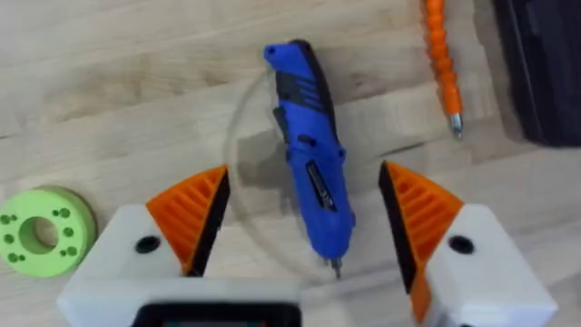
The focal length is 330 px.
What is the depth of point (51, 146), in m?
0.34
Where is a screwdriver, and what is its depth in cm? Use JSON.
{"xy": [310, 183], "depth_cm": 30.4}
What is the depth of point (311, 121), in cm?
30.1
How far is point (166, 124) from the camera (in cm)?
33.5
